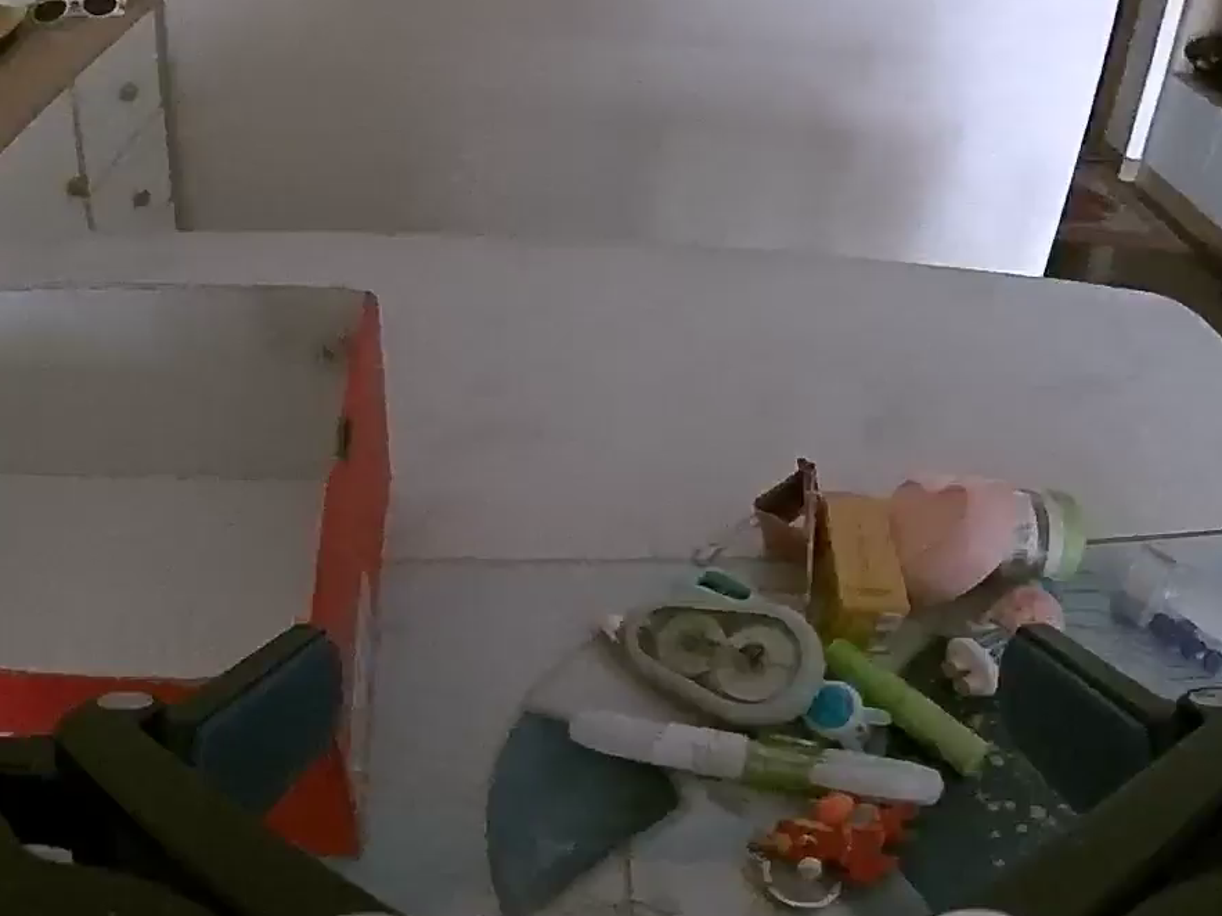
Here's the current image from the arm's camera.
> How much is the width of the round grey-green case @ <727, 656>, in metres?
0.050
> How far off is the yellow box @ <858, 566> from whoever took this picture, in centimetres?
43.9
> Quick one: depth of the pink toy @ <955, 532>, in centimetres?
43.4
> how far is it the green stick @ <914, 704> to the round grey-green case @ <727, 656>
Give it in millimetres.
79
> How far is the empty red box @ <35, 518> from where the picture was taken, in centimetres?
43.0
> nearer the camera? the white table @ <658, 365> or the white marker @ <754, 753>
white marker
